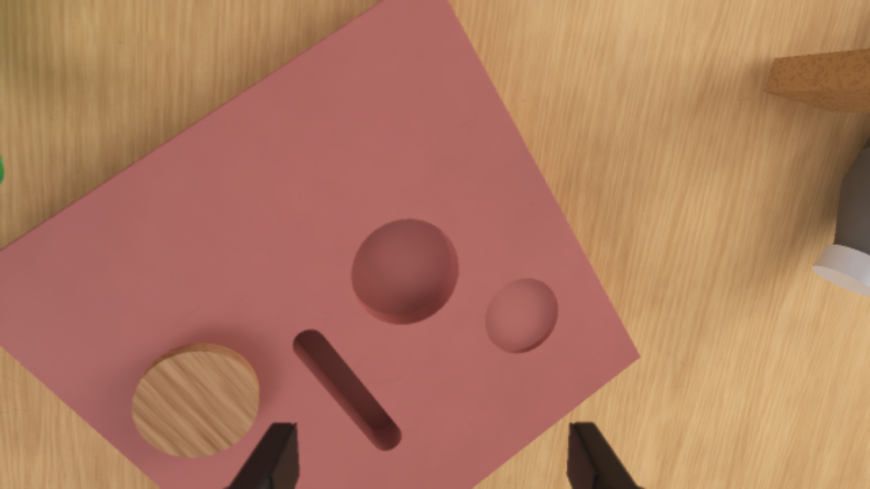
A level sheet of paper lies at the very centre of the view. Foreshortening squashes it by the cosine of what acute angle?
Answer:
around 21°
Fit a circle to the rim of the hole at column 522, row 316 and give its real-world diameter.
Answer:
around 3 cm
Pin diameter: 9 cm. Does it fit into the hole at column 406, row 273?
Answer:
no
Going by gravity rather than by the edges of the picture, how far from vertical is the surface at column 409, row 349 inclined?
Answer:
around 90°
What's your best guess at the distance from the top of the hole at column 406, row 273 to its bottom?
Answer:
around 1 cm
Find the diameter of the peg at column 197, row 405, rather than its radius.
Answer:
around 4 cm
